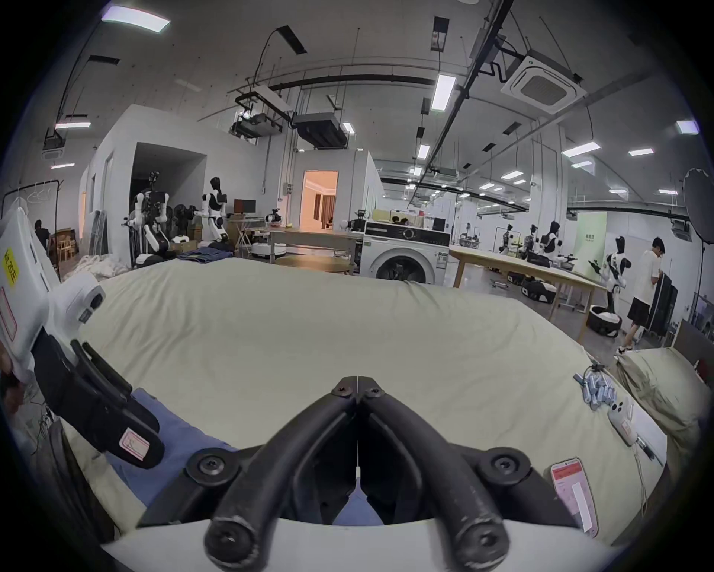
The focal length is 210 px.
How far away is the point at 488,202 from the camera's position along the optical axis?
655.4 cm

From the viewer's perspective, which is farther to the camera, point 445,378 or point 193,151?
point 193,151

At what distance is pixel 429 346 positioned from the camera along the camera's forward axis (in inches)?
18.01

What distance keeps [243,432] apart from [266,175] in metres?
6.752

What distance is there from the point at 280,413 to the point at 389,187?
864.4 centimetres

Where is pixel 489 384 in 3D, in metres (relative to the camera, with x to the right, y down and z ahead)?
(0.255, 0.190, 0.327)

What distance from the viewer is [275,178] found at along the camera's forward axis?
5403mm

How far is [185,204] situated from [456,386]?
6.049 m

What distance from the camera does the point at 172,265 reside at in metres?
0.811

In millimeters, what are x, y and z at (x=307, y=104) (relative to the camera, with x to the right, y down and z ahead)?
(-1494, -5462, 4730)

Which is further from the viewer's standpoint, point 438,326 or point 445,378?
point 438,326

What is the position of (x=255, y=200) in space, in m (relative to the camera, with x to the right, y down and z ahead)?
(-2.843, -2.391, 5.206)

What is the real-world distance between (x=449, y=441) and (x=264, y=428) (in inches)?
9.77

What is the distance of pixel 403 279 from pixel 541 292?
3.378m

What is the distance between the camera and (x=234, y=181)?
180.19 inches

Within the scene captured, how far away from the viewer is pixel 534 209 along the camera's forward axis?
4533 mm

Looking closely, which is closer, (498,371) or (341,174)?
(498,371)

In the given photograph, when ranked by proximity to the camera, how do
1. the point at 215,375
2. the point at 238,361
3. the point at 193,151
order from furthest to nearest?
the point at 193,151, the point at 238,361, the point at 215,375

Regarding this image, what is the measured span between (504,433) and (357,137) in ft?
32.311

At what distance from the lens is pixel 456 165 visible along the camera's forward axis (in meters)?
7.548

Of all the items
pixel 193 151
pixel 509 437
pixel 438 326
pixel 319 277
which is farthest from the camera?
pixel 193 151

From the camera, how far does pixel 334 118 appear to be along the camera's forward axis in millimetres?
4221

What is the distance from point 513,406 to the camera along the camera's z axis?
10.51 inches
